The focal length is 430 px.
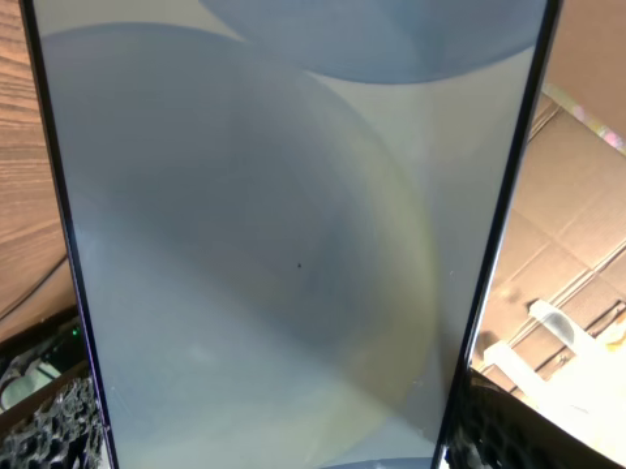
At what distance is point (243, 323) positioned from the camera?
80 millimetres

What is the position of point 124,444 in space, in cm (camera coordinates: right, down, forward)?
(-4.2, 4.7, 9.1)

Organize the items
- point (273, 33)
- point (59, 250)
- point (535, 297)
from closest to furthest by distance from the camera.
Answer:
point (273, 33) < point (59, 250) < point (535, 297)

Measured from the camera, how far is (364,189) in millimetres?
71

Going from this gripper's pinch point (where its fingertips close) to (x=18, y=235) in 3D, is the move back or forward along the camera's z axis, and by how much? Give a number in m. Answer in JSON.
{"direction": "forward", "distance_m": 0.272}

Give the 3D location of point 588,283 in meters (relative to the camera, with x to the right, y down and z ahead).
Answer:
(0.620, 0.111, 0.994)

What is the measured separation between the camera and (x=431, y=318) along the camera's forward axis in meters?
0.08

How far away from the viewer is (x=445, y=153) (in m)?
0.07

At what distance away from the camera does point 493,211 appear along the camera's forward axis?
7.3 cm

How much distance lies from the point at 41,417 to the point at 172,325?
26 millimetres

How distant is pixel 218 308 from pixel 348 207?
0.03m

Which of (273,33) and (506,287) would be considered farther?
(506,287)

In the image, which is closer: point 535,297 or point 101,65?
point 101,65

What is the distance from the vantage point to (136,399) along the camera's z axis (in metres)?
0.09

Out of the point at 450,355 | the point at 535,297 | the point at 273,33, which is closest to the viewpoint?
the point at 273,33

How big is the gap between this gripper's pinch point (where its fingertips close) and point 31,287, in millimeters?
475

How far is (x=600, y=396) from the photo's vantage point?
3.399 ft

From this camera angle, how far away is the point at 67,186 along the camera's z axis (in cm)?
6.9

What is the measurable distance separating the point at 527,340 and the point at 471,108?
1.12 meters

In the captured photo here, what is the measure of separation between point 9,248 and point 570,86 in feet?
3.04

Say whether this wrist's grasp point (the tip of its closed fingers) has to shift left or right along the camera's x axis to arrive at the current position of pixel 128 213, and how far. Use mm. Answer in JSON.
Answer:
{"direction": "left", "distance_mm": 24}

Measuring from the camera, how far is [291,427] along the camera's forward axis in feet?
0.29

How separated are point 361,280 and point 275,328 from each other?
0.02m

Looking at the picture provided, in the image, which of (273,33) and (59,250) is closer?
(273,33)

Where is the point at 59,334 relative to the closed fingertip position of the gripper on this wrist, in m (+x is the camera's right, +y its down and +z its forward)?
(-0.338, 0.102, 0.456)

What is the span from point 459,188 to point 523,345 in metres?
1.12

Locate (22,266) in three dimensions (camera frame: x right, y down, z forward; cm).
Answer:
(-29.5, 3.3, 40.8)
